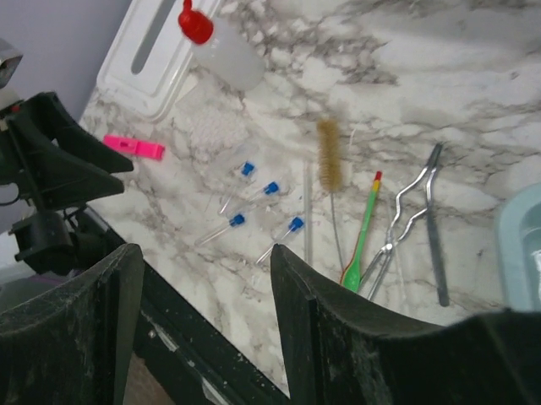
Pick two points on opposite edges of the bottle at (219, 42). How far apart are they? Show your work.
Actual span ≈ 5.9 cm
Opposite edges: (199, 63), (233, 29)
Span in pixels = √((233 − 199)² + (63 − 29)²) = 48 px
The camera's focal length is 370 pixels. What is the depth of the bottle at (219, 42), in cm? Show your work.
Distance from the camera = focal length × actual span ÷ span in pixels = 370 × 5.9 ÷ 48 = 45.5 cm
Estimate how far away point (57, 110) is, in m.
0.39
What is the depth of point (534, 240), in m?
0.28
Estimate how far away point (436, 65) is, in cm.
39.4
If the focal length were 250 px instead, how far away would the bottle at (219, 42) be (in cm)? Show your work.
Distance from the camera = focal length × actual span ÷ span in pixels = 250 × 5.9 ÷ 48 = 30.7 cm
